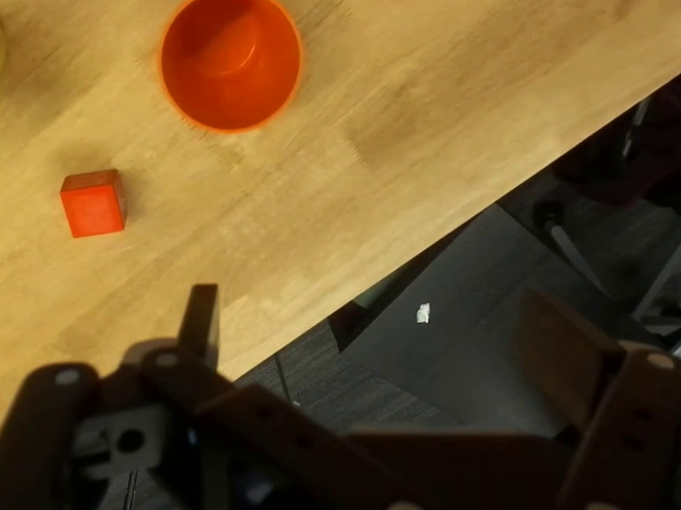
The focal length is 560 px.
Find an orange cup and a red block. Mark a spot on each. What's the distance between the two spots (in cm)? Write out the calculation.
Orange cup: at (230, 55), depth ≈ 37.3 cm
Red block: at (92, 195), depth ≈ 38.0 cm
Offset across the image ≈ 13.3 cm
Depth offset = 38.0 − 37.3 = 0.7 cm
Total distance = √(offset across the image² + depth offset²) = √(13.3² + 0.7²) = 13.3 cm
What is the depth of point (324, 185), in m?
0.43
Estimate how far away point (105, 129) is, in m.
0.39
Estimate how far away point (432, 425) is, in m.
1.62
